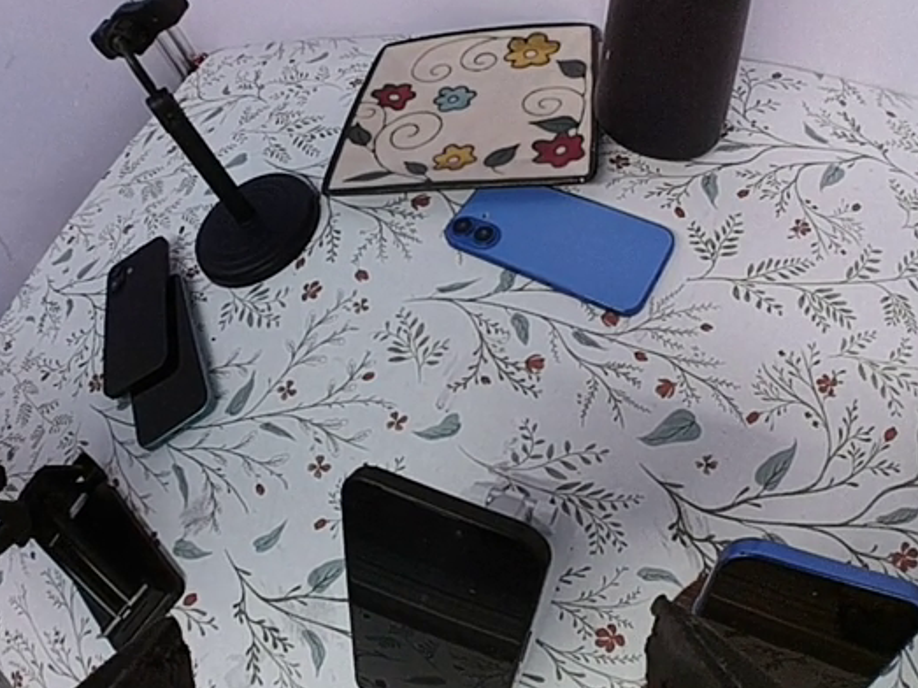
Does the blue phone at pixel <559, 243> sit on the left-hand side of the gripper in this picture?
No.
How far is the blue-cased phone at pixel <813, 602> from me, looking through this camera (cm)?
13.4 centimetres.
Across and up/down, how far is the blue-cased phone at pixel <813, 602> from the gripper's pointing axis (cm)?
You'd move 11.5 centimetres right and 3.7 centimetres down.
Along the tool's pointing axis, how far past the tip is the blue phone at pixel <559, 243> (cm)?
30.2 centimetres in the pointing direction.
